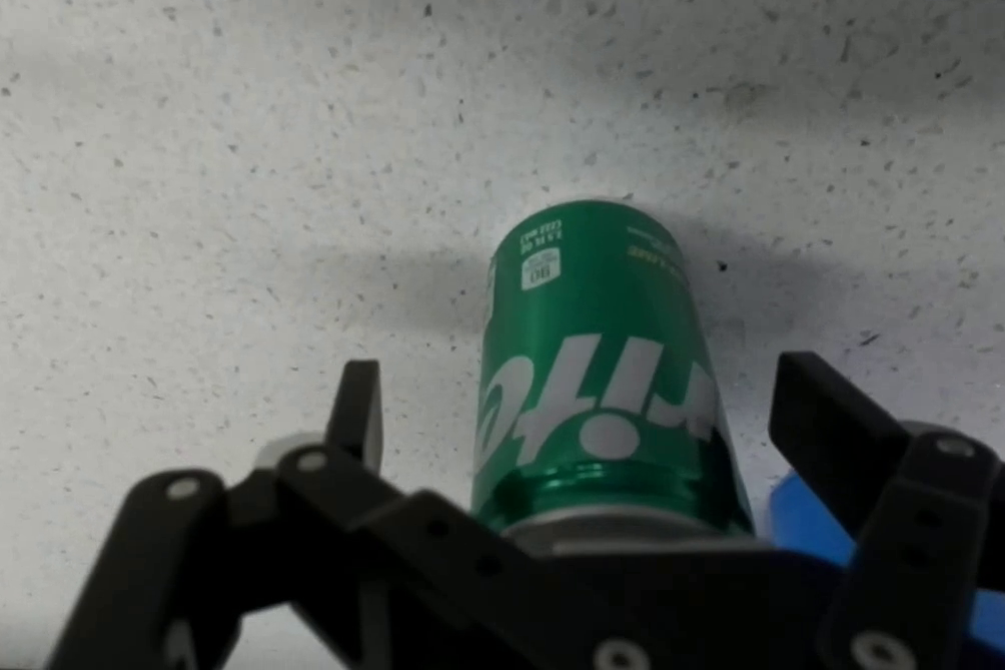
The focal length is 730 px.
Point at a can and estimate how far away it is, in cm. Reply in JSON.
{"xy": [593, 320], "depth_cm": 16.4}
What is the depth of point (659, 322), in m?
0.166
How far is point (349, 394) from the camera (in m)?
0.139
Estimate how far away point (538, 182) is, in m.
0.196
